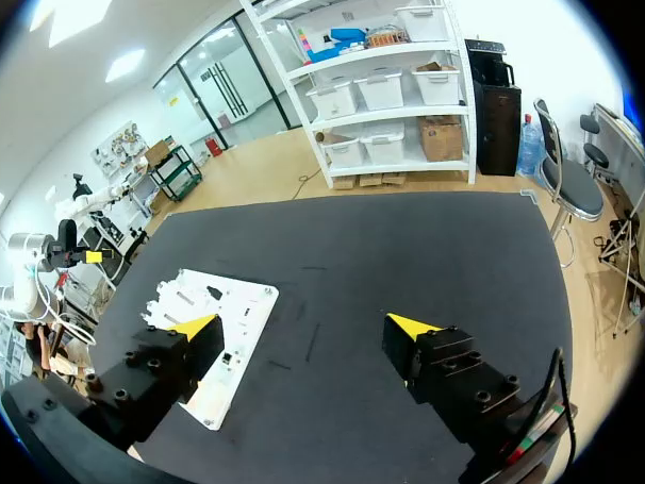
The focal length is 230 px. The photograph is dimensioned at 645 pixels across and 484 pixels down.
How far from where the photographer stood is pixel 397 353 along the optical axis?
9.4 cm

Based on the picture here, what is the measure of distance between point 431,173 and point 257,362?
159.9cm

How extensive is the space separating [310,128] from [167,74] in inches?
138.48

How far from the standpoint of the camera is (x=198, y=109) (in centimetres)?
295.1

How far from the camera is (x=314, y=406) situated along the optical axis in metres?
0.217

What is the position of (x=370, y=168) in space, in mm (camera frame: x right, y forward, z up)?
(342, 1500, 513)

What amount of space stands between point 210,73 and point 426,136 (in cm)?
333.2

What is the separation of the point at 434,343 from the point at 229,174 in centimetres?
299.5

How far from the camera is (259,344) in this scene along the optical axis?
0.978 ft

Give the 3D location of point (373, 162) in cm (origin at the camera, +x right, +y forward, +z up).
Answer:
(35.7, 148.1, 55.6)

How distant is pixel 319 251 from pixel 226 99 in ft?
11.957

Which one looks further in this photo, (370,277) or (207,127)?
(207,127)

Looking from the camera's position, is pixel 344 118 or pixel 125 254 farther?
pixel 125 254

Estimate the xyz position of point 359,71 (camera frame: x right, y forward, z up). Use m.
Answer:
(0.290, 1.308, 1.263)

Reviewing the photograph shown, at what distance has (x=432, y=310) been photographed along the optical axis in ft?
0.829

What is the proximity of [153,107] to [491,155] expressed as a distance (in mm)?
4923

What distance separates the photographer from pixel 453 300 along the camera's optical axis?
9.81 inches

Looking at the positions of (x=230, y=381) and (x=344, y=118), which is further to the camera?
(x=344, y=118)

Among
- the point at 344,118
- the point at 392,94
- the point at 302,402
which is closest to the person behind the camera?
the point at 302,402

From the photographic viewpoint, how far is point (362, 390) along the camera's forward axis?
0.707ft

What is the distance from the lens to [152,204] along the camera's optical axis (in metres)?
2.833

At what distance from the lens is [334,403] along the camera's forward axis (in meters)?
0.214

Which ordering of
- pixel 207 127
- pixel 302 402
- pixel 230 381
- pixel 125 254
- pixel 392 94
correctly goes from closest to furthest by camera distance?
pixel 302 402
pixel 230 381
pixel 392 94
pixel 125 254
pixel 207 127
